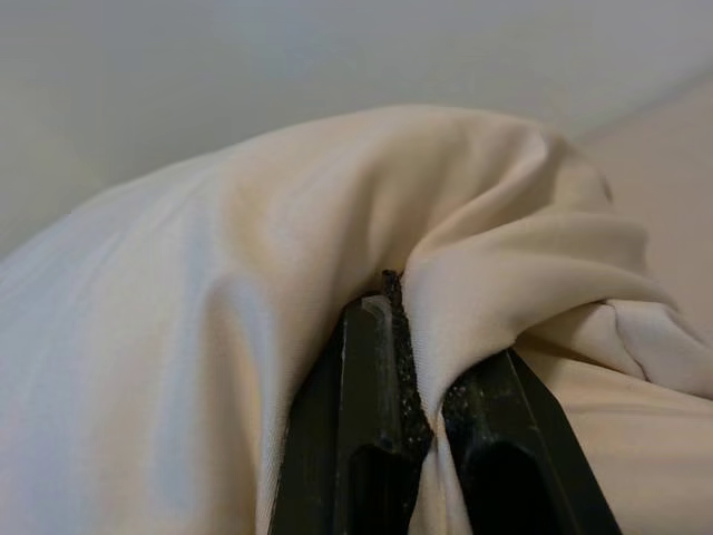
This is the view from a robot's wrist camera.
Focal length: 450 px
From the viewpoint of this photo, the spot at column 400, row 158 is 11.5 cm away.
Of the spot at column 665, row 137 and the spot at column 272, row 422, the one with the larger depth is the spot at column 665, row 137.
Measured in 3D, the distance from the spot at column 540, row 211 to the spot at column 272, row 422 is 9.1 cm.
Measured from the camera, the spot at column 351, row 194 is 10.0 cm away.
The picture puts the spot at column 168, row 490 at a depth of 6.6 cm.
